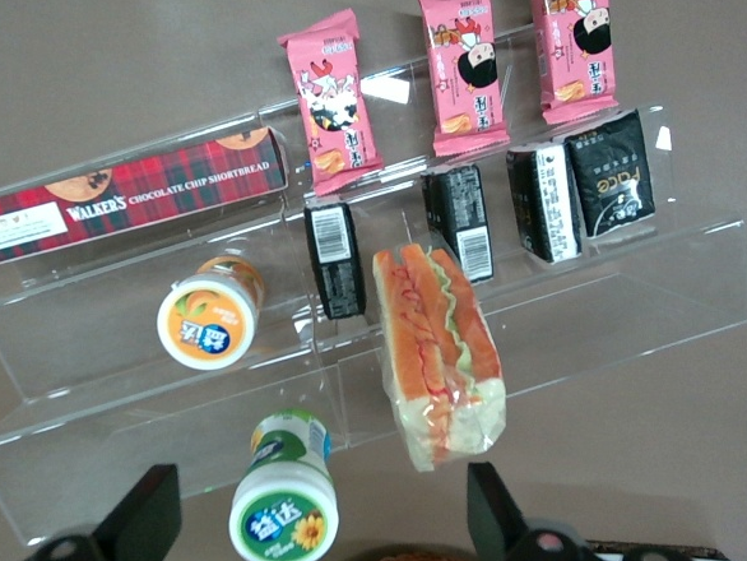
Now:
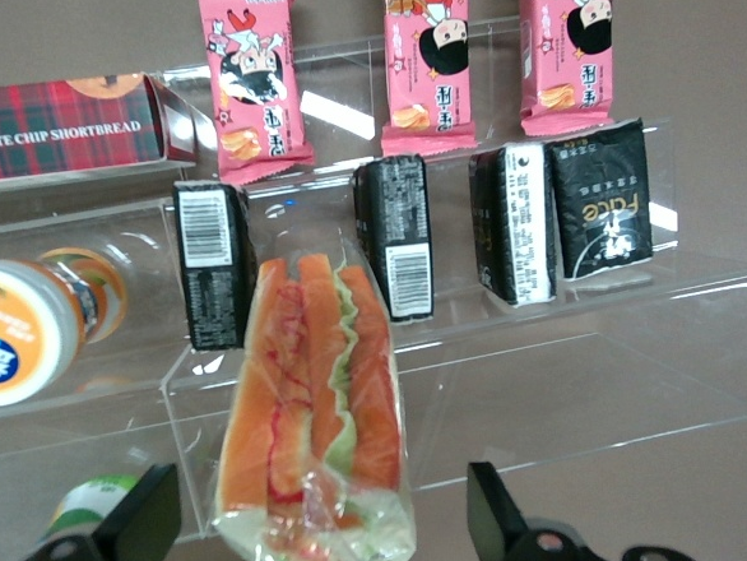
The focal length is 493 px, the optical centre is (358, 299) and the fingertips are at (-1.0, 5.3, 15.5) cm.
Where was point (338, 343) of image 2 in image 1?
[444, 303]
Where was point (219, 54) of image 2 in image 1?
[308, 96]
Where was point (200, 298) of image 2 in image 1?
[331, 283]
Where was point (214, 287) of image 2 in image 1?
[340, 274]
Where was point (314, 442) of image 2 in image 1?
[446, 361]
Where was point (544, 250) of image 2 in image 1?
[570, 220]
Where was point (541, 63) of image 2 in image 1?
[555, 67]
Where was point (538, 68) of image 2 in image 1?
[553, 71]
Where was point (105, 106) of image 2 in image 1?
[243, 154]
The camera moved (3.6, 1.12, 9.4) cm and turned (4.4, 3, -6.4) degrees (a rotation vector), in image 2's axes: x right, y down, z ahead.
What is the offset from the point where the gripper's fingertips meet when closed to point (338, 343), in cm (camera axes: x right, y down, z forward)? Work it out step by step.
In image 1: (444, 303)
Lens distortion: small
With the camera's turn undone = (444, 303) rotated by (-4.4, -3, 6.4) degrees = (415, 349)
Parallax in x = 415 - 338 = 77 px
Pixels from centre = 415 - 358 = 57 px
Depth = (focal length * move right - pixels from centre * move ahead) / parallax = (493 * 3.6 - 57 * 9.4) / 77 = (1774.8 - 535.8) / 77 = 1239 / 77 = 16.1 cm
Right of the camera = (x - centre x) * depth / focal length = (338 - 358) * 16.1 / 493 = -0.7 cm
Down from the camera = (y - centre y) * depth / focal length = (343 - 299) * 16.1 / 493 = 1.4 cm
From the fingertips = (right, down, depth) - fingertips = (-0.7, 1.4, 16.1) - (-1.0, 5.3, 15.5) = (0.3, -3.9, 0.6) cm
Would closing now pinch that exact spot? no
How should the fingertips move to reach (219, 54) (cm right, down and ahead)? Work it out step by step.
In image 1: (308, 96)
Lens distortion: small
With the camera's turn undone = (308, 96) rotated by (-4.4, -3, 6.4) degrees = (304, 132)
Parallax in x = 304 - 219 = 85 px
Pixels from centre = 304 - 358 = -54 px
Depth = (focal length * move right - pixels from centre * move ahead) / parallax = (493 * 3.6 - (-54) * 9.4) / 85 = (1774.8 - (-507.6)) / 85 = 2282.4 / 85 = 26.9 cm
Right of the camera ~ -7.6 cm
Down from the camera ~ -13.6 cm
From the fingertips = (right, down, depth) - fingertips = (-7.6, -13.6, 26.9) - (-1.0, 5.3, 15.5) = (-6.6, -18.9, 11.4) cm
Would closing now pinch that exact spot? no
